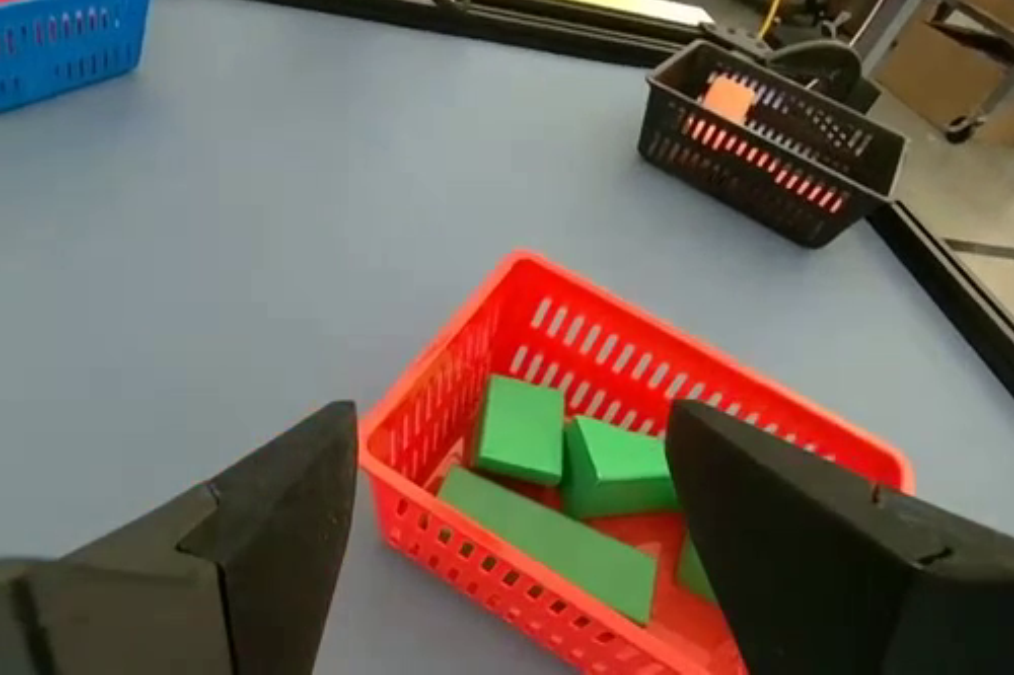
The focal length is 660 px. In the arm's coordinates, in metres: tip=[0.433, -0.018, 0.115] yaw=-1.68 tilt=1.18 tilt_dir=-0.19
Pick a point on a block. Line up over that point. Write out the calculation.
Block: at (593, 560)
Spot straight below the gripper: (401, 669)
Gap right in the image: about 0.058 m
Gap up in the image: about 0.031 m
Image right, in the arm's axes = (cos(yaw), sin(yaw)) = (cos(-1.68), sin(-1.68)) = (-0.109, -0.994)
Image up, in the arm's axes = (-sin(yaw), cos(yaw)) = (0.994, -0.109)
Move = gap right * image right + gap up * image up = 0.058 * (-0.109, -0.994) + 0.031 * (0.994, -0.109) = (0.024, -0.061) m
Goal = tip + move = (0.433, -0.018) + (0.024, -0.061) = (0.457, -0.079) m
Length of the move = sqrt(0.024^2 + (-0.061)^2) = 0.066 m
Already lined up (within 0.02 m)? 0.066 >= 0.02, so no
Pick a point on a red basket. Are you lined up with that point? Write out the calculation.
Red basket: at (542, 329)
Spot straight below the gripper: (401, 669)
Gap right in the image: about 0.043 m
Gap up in the image: about 0.112 m
Image right, in the arm's axes = (cos(yaw), sin(yaw)) = (cos(-1.68), sin(-1.68)) = (-0.109, -0.994)
Image up, in the arm's axes = (-sin(yaw), cos(yaw)) = (0.994, -0.109)
Move = gap right * image right + gap up * image up = 0.043 * (-0.109, -0.994) + 0.112 * (0.994, -0.109) = (0.107, -0.055) m
Goal = tip + move = (0.433, -0.018) + (0.107, -0.055) = (0.540, -0.073) m
Length of the move = sqrt(0.107^2 + (-0.055)^2) = 0.120 m
Lined up (within 0.02 m)? 0.120 >= 0.02, so no
